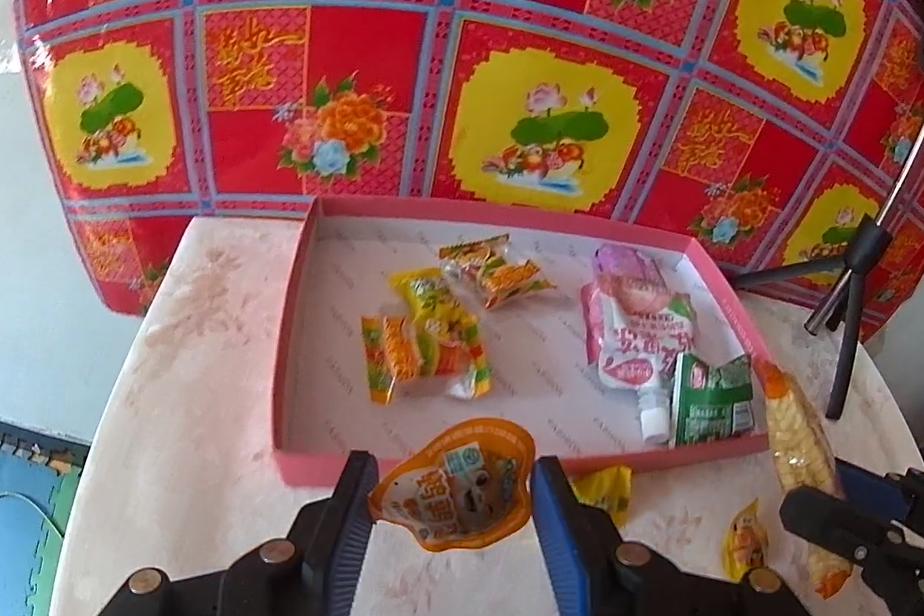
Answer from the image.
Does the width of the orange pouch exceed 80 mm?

No

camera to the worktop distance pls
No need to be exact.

Approx. 175 mm

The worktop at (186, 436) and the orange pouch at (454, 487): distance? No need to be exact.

Approx. 138 mm

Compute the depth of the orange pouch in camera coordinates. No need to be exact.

Approx. 104 mm

